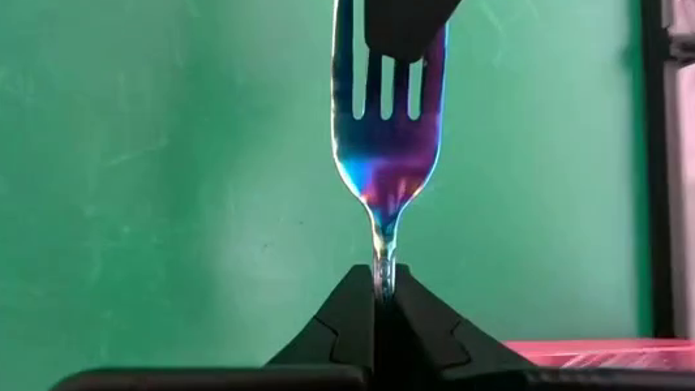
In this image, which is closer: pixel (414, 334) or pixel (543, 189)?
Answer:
Closer: pixel (414, 334)
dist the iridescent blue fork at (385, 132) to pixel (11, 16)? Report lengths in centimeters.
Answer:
Just about 19.3 cm.
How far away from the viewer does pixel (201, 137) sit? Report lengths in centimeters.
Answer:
Roughly 21.4 cm from the viewpoint.
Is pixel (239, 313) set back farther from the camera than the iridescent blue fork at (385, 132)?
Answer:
Yes.
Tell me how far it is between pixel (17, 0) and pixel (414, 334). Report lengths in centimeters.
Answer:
22.5 cm
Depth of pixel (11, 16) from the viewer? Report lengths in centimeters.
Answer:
Estimated at 18.5 cm.
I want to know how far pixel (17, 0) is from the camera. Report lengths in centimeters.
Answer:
Its depth is about 18.7 cm.
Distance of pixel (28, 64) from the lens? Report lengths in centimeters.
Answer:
That's 18.5 cm.
